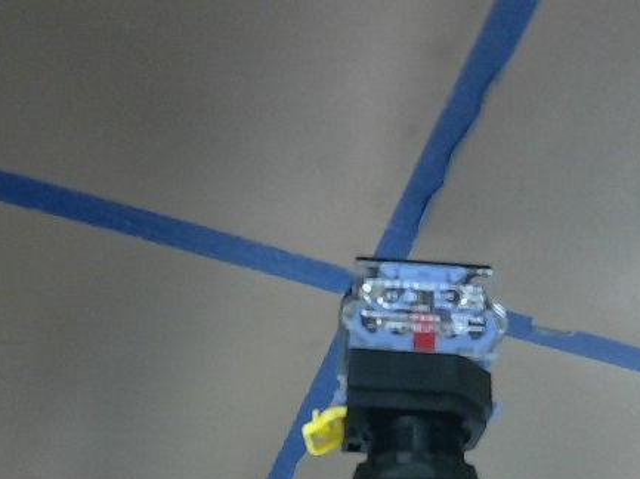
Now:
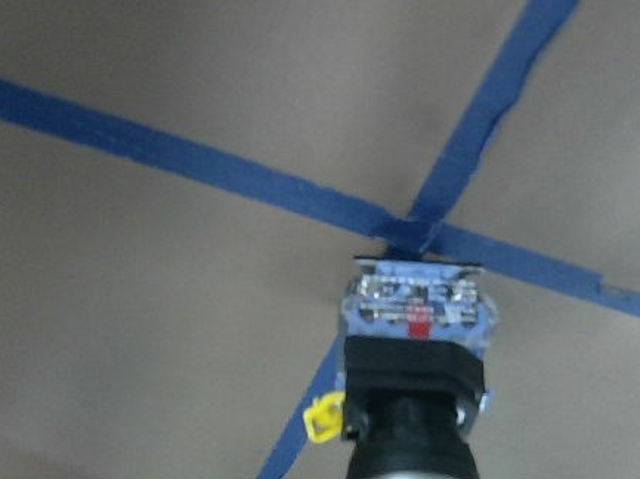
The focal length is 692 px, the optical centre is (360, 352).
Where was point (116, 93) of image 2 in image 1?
[130, 189]
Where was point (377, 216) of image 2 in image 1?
[341, 275]
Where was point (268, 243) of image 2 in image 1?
[254, 300]
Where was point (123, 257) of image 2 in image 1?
[136, 316]
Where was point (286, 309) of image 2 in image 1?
[271, 355]
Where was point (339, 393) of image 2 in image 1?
moved
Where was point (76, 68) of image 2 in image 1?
[100, 171]
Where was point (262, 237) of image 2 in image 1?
[249, 296]
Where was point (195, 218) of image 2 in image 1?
[194, 282]
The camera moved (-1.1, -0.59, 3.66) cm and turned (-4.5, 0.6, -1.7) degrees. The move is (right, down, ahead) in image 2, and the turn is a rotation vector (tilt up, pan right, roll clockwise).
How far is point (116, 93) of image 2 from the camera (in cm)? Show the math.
Same point in image 1: (130, 189)
Lens distortion: small
Without the rotation = (130, 189) rotated by (4.5, -0.6, 1.7) degrees = (123, 123)
Disparity in y = 123 − 93 = 30 px
Pixels from centre = 123 − 352 = -229 px
Depth = (focal length × move down − pixels from centre × move ahead) / disparity = (692 × (-0.59) − (-229) × 3.66) / 30 = (-408.28 − (-838.14)) / 30 = 429.86 / 30 = 14.3 cm
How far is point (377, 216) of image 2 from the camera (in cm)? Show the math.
Same point in image 1: (341, 275)
Lens distortion: small
Without the rotation = (341, 275) rotated by (4.5, -0.6, 1.7) degrees = (337, 219)
Disparity in x = 337 − 377 = -40 px
Pixels from centre = 337 − 360 = -23 px
Depth = (focal length × move right − pixels from centre × move ahead) / disparity = (692 × (-1.1) − (-23) × 3.66) / (-40) = (-761.2 − (-84.18)) / (-40) = -677.02 / (-40) = 16.9 cm
